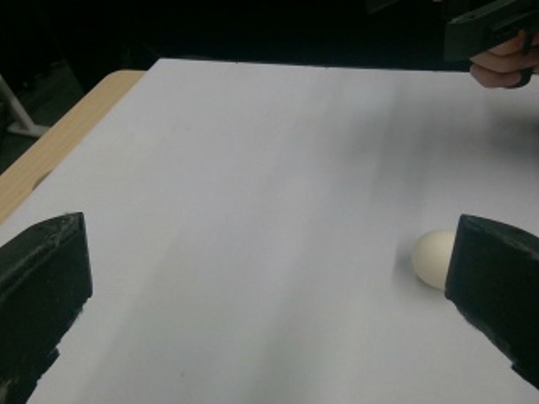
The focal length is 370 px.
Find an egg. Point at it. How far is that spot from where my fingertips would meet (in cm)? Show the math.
Where the fingertips would meet: pixel (269, 222), depth ≈ 11.2 cm
Egg: pixel (433, 258), depth ≈ 23.8 cm
Forward = object depth - fingertip depth = 23.8 - 11.2 = 12.6 cm
Right of the fingertips ≈ 12.0 cm
Down from the fingertips ≈ 3.1 cm
Total distance = sqrt(forward^2 + right^2 + down^2) = sqrt(12.6^2 + 12.0^2 + 3.1^2) = 17.7 cm
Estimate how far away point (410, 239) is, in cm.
28.1
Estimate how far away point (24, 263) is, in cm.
6.2
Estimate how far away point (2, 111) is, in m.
1.91
